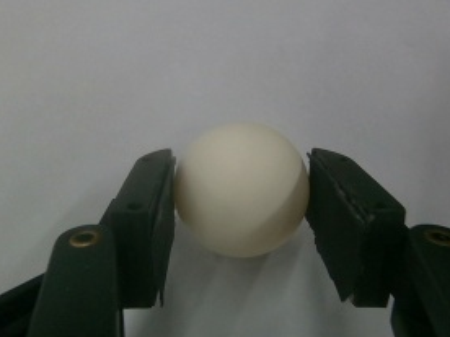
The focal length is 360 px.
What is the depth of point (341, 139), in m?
0.15
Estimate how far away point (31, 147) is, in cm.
13.3
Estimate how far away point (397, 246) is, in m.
0.07
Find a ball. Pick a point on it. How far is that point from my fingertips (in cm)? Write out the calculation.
Where the fingertips would meet: pixel (237, 179), depth ≈ 11.4 cm
Ball: pixel (240, 188), depth ≈ 7.8 cm
Ahead = object depth - fingertip depth = 7.8 - 11.4 = -3.6 cm
Right of the fingertips ≈ -0.2 cm
Down from the fingertips ≈ 0.0 cm
Total distance = √(ahead² + right² + down²) = √((-3.6)² + (-0.2)² + 0.0²) = 3.6 cm
